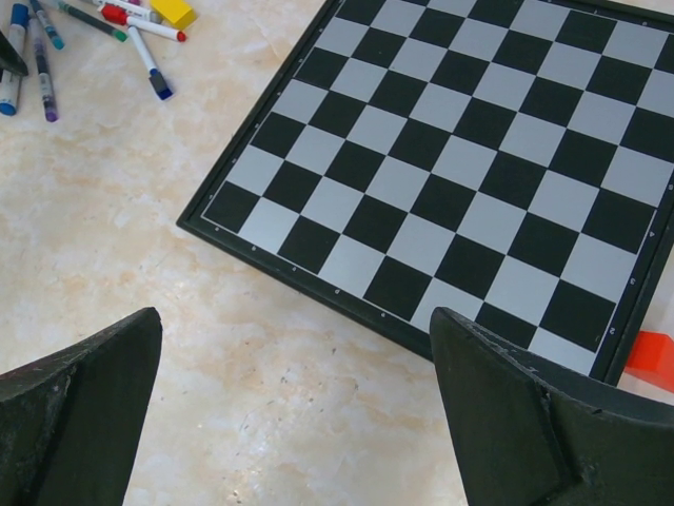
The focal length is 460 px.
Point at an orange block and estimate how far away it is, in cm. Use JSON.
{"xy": [659, 361], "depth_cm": 26.4}
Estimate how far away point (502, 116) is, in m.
0.338
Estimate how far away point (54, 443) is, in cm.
8.4
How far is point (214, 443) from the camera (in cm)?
31.9
